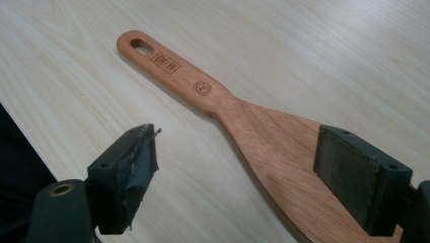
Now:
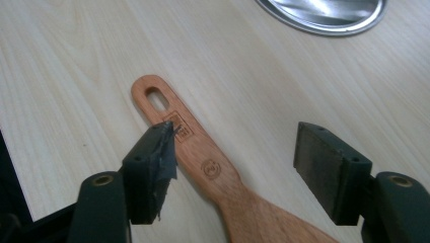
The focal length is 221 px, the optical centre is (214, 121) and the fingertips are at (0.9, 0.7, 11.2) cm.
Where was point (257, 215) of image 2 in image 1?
[251, 116]
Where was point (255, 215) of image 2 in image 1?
[249, 116]
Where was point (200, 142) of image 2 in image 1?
[187, 71]
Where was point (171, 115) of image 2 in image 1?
[158, 56]
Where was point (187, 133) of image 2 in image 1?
[174, 66]
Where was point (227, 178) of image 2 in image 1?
[218, 92]
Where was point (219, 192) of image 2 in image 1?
[214, 103]
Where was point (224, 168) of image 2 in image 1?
[213, 85]
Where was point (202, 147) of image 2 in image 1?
[190, 73]
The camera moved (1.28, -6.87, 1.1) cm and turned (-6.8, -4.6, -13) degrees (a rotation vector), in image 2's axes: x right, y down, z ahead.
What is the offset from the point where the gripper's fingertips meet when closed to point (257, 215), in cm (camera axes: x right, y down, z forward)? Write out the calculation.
Match in image 1: (251, 116)
Lens distortion: small
Without the rotation = (251, 116) rotated by (6.8, 4.6, 13) degrees = (273, 100)
Disparity in y = 100 - 215 = -115 px
Pixels from centre = 100 - 121 = -21 px
Depth = (focal length × move down - pixels from centre × move ahead) / disparity = (221 × (-6.87) - (-21) × 1.1) / (-115) = (-1518.27 - (-23.1)) / (-115) = -1495.17 / (-115) = 13.0 cm
Right of the camera = (x - centre x) × depth / focal length = (257 - 214) × 13.0 / 221 = 2.5 cm
Down from the camera = (y - centre y) × depth / focal length = (215 - 121) × 13.0 / 221 = 5.5 cm
Offset = (right, down, depth) - fingertips = (2.5, 5.5, 13.0) - (0.9, 0.7, 11.2) = (1.6, 4.8, 1.8) cm
Between the fingers? no
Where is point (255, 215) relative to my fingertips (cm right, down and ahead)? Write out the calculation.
Match in image 1: (249, 116)
Lens distortion: small
Without the rotation = (249, 116) rotated by (6.8, 4.6, 13) degrees = (271, 100)
Disparity in y = 100 - 215 = -115 px
Pixels from centre = 100 - 121 = -21 px
Depth = (focal length × move down - pixels from centre × move ahead) / disparity = (221 × (-6.87) - (-21) × 1.1) / (-115) = (-1518.27 - (-23.1)) / (-115) = -1495.17 / (-115) = 13.0 cm
Right of the camera = (x - centre x) × depth / focal length = (255 - 214) × 13.0 / 221 = 2.4 cm
Down from the camera = (y - centre y) × depth / focal length = (215 - 121) × 13.0 / 221 = 5.5 cm
Offset = (right, down, depth) - fingertips = (2.4, 5.5, 13.0) - (0.9, 0.7, 11.2) = (1.5, 4.8, 1.8) cm
Between the fingers? no
